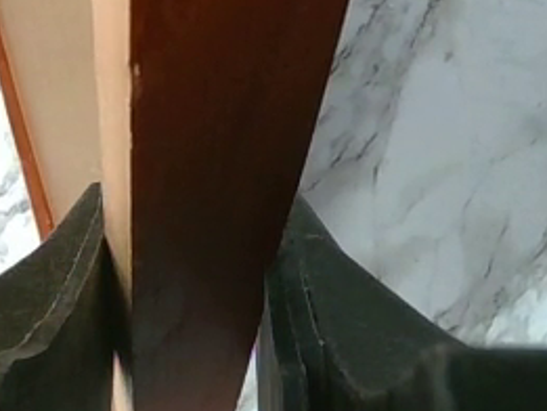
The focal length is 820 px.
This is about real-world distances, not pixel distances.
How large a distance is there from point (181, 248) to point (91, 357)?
0.061ft

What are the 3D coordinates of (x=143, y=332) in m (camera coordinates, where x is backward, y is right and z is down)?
(-0.120, -0.019, 0.018)

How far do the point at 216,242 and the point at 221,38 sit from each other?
0.04 meters

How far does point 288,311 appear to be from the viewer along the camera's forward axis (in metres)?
0.09

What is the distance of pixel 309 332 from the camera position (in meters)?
0.08

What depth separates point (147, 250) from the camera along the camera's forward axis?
104 mm

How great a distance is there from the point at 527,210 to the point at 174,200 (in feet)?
1.00

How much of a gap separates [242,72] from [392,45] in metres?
0.31

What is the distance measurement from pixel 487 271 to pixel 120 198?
0.32 meters

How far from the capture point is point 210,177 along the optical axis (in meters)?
0.10

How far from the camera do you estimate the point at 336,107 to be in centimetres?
40.6

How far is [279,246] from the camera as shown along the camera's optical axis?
11.3cm

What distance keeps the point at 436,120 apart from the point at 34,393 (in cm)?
33.4

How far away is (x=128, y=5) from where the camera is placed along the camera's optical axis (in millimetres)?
73

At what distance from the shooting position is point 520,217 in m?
0.38

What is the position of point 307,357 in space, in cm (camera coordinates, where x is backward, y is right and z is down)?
(-7.8, 0.3, 1.4)

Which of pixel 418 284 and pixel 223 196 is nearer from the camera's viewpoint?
pixel 223 196

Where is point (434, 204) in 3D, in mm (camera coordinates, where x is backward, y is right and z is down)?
(-394, 76, -1)

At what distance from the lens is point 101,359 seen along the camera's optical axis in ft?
0.34
